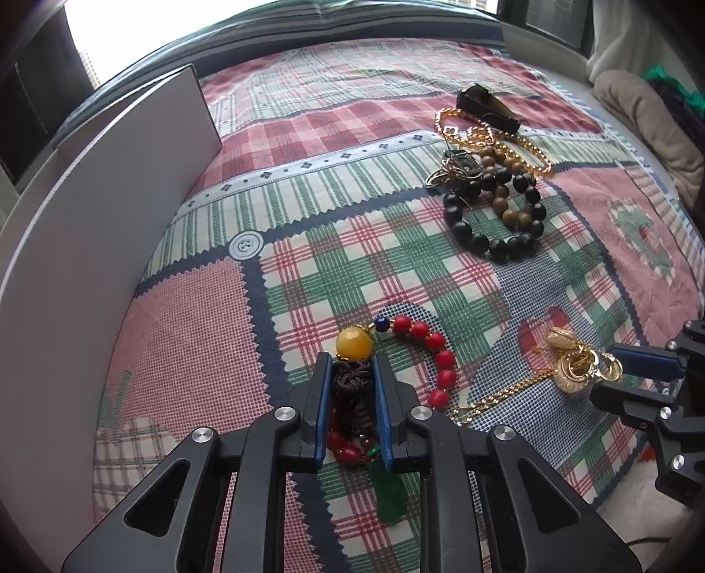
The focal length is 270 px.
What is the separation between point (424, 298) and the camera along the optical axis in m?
0.14

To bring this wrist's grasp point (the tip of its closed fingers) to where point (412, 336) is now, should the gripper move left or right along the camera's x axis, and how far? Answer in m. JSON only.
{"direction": "right", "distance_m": 0.031}

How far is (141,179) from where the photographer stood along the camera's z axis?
0.458 feet

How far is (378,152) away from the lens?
0.20 m

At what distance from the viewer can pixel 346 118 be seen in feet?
0.76

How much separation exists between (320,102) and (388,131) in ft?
0.36

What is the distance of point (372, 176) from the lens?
7.31 inches

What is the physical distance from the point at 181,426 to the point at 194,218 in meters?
0.14

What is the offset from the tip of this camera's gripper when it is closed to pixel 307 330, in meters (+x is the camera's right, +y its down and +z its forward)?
(-0.022, -0.015, 0.007)

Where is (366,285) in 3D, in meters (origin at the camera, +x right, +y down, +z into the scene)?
(0.009, -0.004, 0.146)

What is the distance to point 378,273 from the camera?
0.15 metres

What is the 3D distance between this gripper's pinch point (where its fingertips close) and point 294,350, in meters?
0.03

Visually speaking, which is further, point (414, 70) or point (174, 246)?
point (414, 70)

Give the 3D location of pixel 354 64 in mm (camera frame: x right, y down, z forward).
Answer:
(6, -369, 326)

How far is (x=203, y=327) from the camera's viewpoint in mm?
139

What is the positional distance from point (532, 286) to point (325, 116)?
242 mm

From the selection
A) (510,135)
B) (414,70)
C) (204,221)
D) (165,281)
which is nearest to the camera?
(165,281)

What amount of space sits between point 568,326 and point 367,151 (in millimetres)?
195

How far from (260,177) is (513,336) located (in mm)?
204

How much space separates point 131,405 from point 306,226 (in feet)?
0.53

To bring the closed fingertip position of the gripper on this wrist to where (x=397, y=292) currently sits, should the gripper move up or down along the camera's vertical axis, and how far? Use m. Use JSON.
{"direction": "up", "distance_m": 0.035}

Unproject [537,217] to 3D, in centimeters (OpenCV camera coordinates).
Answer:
(12.6, -5.0, 14.6)

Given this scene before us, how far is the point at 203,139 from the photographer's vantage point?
0.20m

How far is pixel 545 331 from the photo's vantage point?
124mm

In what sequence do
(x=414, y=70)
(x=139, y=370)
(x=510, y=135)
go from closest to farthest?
(x=139, y=370)
(x=510, y=135)
(x=414, y=70)

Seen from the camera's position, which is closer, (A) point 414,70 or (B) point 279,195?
(B) point 279,195
